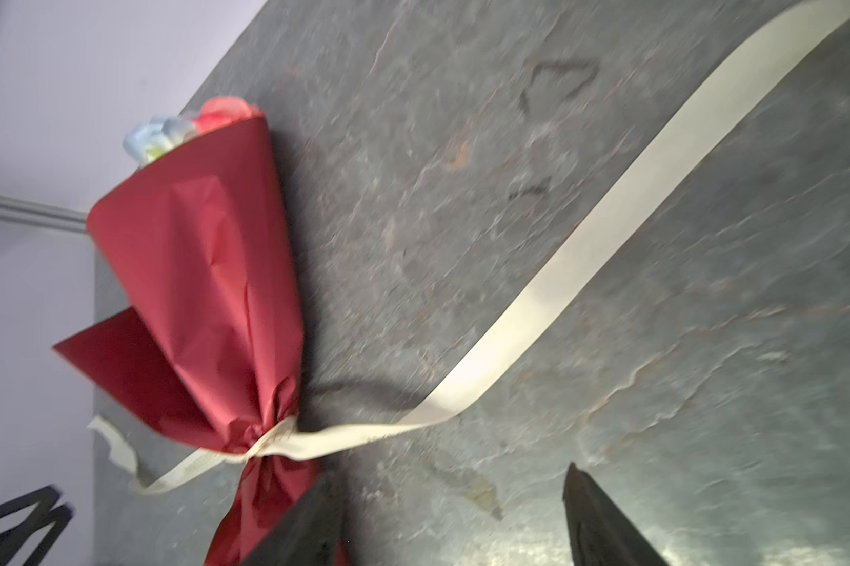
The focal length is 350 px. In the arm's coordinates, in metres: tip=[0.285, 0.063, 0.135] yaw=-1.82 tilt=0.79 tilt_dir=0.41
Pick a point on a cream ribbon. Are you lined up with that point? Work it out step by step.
Cream ribbon: pixel (776, 47)
Spot straight below the gripper: (560, 411)
Offset right in the image ≈ 0.107 m
Offset up in the image ≈ 0.166 m
Image right, in the arm's axes = (cos(yaw), sin(yaw)) = (cos(-1.82), sin(-1.82)) = (-0.247, -0.969)
Image up, in the arm's axes = (-sin(yaw), cos(yaw)) = (0.969, -0.247)
Move = offset right · image right + offset up · image up = 0.107 · (-0.247, -0.969) + 0.166 · (0.969, -0.247) = (0.134, -0.145) m
Target = tip + move = (0.285, 0.063) + (0.134, -0.145) = (0.419, -0.082) m
Distance to move = √(0.134² + (-0.145)²) = 0.197 m
Lined up (within 0.02 m)? 0.197 ≥ 0.02, so no
